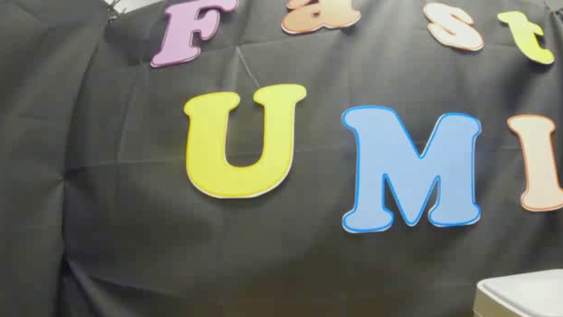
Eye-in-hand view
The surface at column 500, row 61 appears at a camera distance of 55.0 cm.
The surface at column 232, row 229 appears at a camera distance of 63.8 cm.
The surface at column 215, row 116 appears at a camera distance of 70.6 cm.
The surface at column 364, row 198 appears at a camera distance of 59.1 cm.
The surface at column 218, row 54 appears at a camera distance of 76.4 cm.
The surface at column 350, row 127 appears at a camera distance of 63.4 cm.
